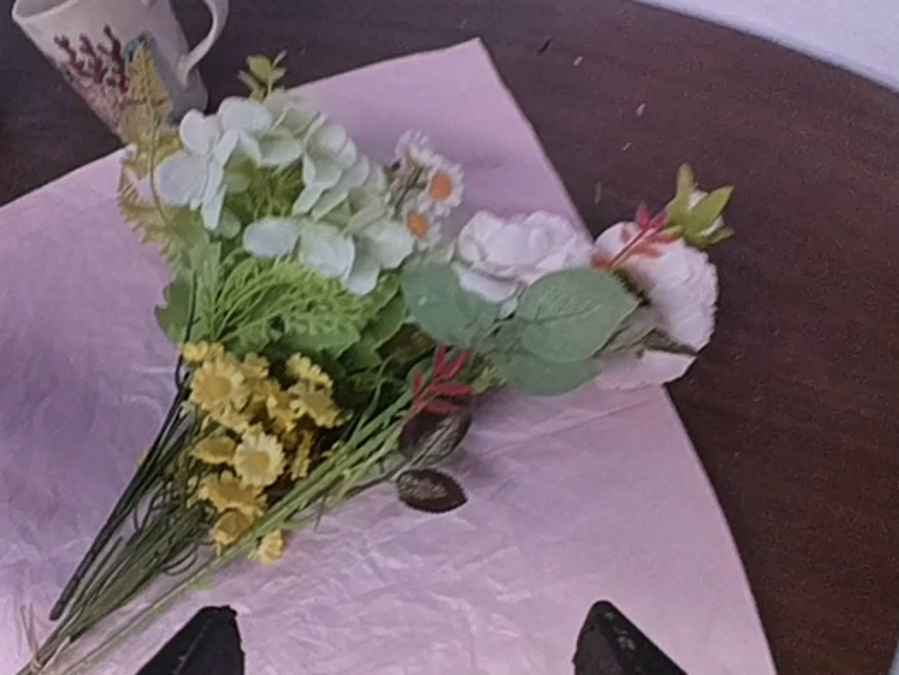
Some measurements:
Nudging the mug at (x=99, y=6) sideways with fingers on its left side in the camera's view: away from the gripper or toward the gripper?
toward the gripper
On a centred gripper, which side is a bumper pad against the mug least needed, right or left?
right
